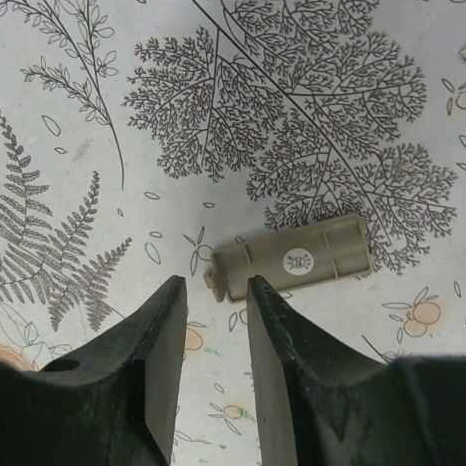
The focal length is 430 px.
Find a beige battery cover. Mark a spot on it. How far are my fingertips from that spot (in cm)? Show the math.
Where the fingertips would meet: at (215, 284), depth ≈ 14.9 cm
Beige battery cover: at (315, 253), depth ≈ 15.7 cm
Forward = object depth − fingertip depth = 15.7 − 14.9 = 0.8 cm
Right of the fingertips ≈ 3.6 cm
Down from the fingertips ≈ -1.0 cm
Distance = √(forward² + right² + down²) = √(0.8² + 3.6² + (-1.0)²) = 3.8 cm
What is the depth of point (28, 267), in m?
0.18
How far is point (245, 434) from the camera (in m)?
0.20
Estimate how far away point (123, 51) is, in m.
0.14
